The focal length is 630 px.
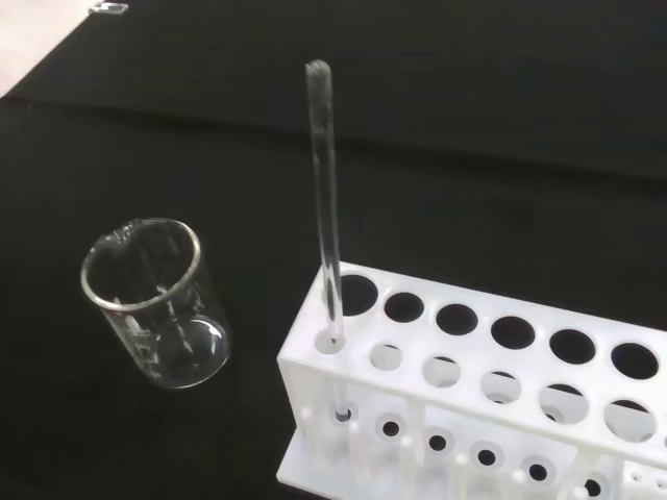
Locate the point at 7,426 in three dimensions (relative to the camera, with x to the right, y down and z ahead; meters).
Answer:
(-0.211, 0.113, 0.413)

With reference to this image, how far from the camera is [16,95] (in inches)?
26.27

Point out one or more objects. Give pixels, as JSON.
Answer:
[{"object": "glass rod", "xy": [324, 199]}]

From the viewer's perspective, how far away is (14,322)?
0.47m

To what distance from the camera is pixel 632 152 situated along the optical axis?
1.726 ft

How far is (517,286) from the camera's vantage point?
0.45 metres

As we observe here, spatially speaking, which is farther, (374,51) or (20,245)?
(374,51)

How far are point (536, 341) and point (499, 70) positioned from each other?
37.6cm

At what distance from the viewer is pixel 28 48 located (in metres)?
0.75

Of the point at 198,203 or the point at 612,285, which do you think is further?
the point at 198,203

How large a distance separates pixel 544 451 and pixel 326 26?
0.51m

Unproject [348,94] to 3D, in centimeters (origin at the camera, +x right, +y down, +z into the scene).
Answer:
(1.1, -15.1, 61.5)

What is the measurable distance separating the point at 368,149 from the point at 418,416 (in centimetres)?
29.7

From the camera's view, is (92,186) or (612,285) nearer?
(612,285)

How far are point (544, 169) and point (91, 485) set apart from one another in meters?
0.40

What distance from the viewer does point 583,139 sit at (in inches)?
21.33

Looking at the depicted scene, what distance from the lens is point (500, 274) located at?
1.495 ft

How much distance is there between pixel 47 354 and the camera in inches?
17.63
